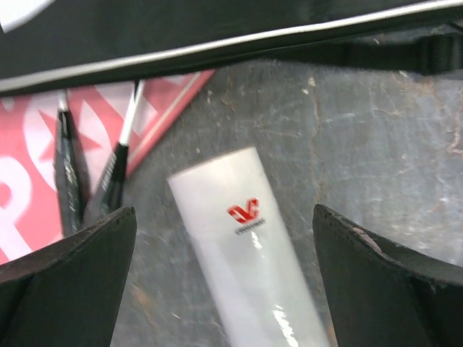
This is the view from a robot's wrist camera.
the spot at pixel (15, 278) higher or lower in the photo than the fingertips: lower
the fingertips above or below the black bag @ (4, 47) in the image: below
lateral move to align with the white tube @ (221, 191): 0.2 cm to the left
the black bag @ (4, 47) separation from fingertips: 22.8 cm
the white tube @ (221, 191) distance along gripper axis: 4.6 cm
